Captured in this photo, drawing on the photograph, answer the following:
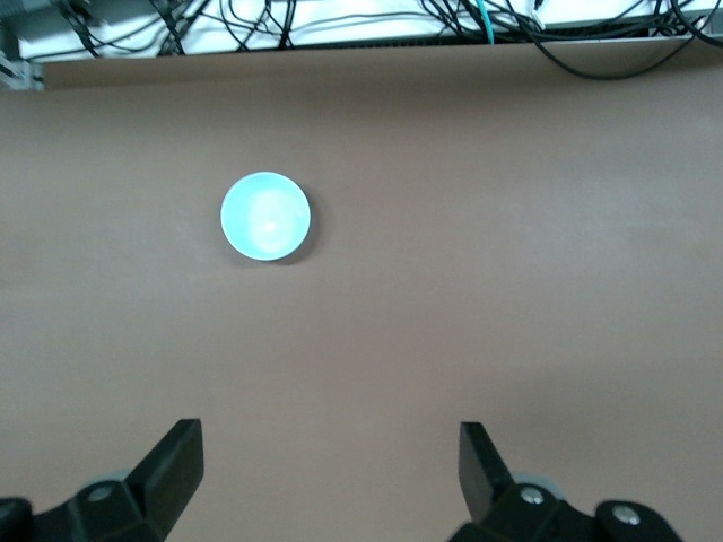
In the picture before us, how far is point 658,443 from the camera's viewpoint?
63.2cm

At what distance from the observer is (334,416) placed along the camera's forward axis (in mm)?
624

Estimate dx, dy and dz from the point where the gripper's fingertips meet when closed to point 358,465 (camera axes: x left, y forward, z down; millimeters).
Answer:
(-3, 458, 216)

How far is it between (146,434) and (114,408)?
0.058m

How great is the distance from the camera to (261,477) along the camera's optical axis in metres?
0.619

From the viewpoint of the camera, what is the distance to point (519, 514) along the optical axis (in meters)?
0.098

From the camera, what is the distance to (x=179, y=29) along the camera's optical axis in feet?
2.085

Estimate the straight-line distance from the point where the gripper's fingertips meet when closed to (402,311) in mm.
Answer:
473

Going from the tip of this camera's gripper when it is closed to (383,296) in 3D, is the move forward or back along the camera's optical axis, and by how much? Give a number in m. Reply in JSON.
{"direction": "forward", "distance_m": 0.468}

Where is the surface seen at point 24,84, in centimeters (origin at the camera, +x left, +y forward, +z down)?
(49.6, 63.2, -27.5)

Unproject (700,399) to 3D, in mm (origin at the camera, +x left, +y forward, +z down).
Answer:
(-494, 636, 186)

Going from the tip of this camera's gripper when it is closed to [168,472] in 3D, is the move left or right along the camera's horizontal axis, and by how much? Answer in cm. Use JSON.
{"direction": "left", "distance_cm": 4.5}

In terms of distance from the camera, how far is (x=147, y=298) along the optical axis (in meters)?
0.625

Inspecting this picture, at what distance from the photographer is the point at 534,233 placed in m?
0.640

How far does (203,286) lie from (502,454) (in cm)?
49.3

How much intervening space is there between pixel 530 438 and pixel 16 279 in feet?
2.542

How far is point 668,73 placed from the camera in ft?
2.147

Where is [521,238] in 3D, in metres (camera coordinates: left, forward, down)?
(-0.230, 0.639, -0.050)

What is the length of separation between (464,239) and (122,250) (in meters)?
0.496

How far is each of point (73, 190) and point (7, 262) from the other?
140 millimetres

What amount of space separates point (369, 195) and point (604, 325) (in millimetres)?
393

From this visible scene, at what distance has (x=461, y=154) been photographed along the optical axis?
2.108 ft
